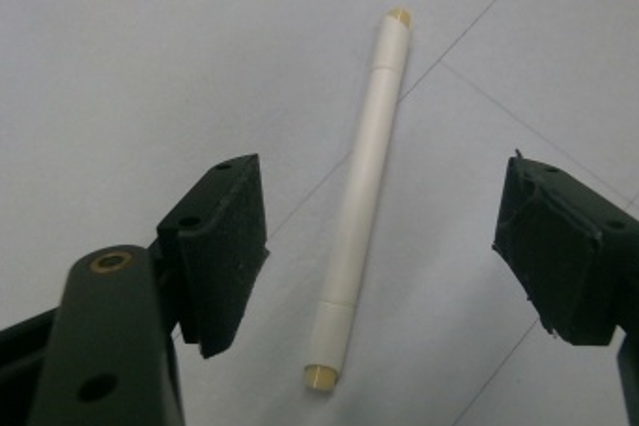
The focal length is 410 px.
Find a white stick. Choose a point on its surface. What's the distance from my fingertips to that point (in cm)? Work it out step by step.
Where the fingertips would meet: pixel (372, 206), depth: about 10.8 cm
White stick: pixel (361, 200), depth: about 14.7 cm
Ahead = object depth - fingertip depth = 14.7 - 10.8 = 3.9 cm
Right of the fingertips: about -0.2 cm
Down from the fingertips: about -0.4 cm
Total distance = sqrt(ahead^2 + right^2 + down^2) = sqrt(3.9^2 + (-0.2)^2 + (-0.4)^2) = 3.9 cm
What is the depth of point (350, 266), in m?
0.143
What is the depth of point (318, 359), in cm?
13.6
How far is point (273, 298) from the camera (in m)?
0.150
